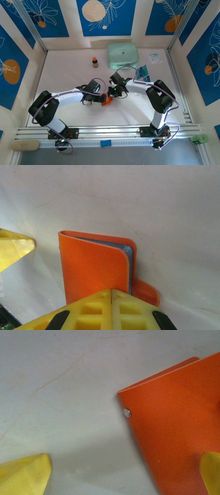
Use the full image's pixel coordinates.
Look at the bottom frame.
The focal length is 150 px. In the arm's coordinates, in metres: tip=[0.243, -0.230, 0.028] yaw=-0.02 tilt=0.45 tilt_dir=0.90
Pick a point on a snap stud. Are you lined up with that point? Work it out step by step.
Snap stud: at (127, 413)
Going straight down, the gripper lands at: (119, 452)
Error right in the image ≈ 0.003 m
Error up in the image ≈ 0.029 m
Image right, in the arm's axes = (cos(yaw), sin(yaw)) = (cos(-0.02), sin(-0.02)) = (1.000, -0.020)
Image up, in the arm's axes = (-sin(yaw), cos(yaw)) = (0.020, 1.000)
Move = error right × image right + error up × image up = 0.003 × (1.000, -0.020) + 0.029 × (0.020, 1.000) = (0.004, 0.029) m
Target = tip + move = (0.243, -0.230) + (0.004, 0.029) = (0.247, -0.201) m
Distance to move = √(0.004² + 0.029²) = 0.029 m
Lined up (within 0.02 m)? 0.029 ≥ 0.02, so no
